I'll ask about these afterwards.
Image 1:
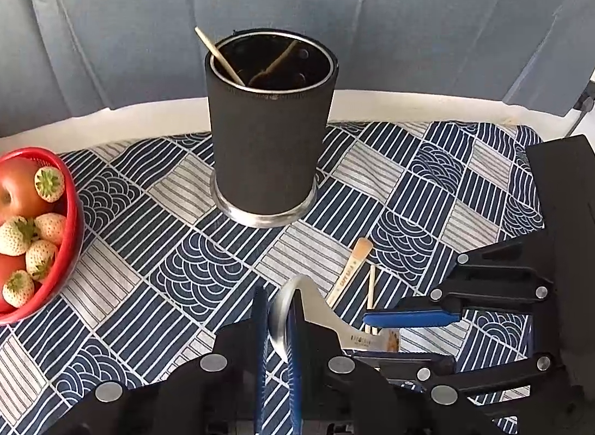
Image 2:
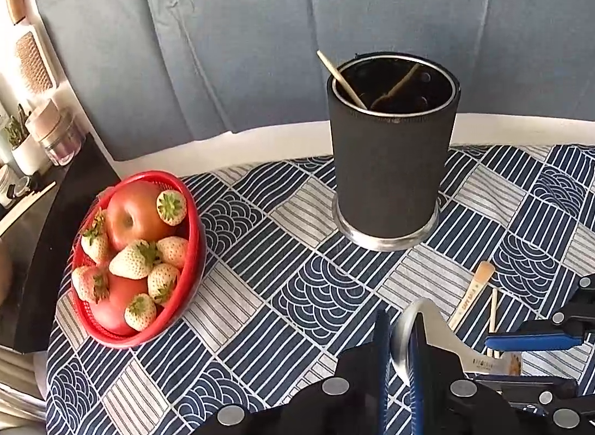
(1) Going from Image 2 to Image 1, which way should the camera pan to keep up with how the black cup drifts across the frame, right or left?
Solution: left
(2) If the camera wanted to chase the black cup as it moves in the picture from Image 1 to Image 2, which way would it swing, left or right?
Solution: right
